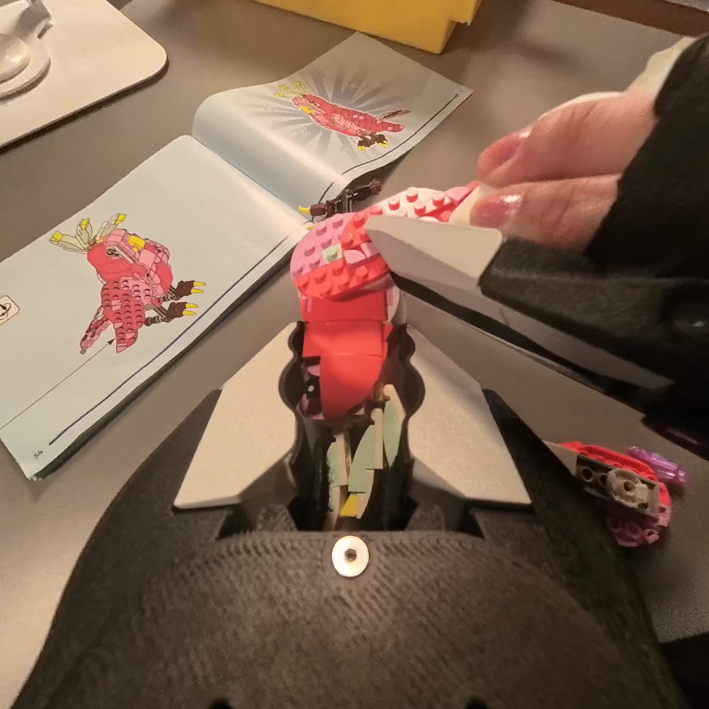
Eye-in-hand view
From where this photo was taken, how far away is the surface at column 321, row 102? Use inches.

9.3 inches

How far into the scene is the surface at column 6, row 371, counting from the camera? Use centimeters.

15.6 centimeters

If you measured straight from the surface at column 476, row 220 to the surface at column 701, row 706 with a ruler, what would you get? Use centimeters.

20.2 centimeters

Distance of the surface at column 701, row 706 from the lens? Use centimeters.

11.5 centimeters

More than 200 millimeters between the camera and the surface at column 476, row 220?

No

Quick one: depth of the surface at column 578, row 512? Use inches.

2.4 inches

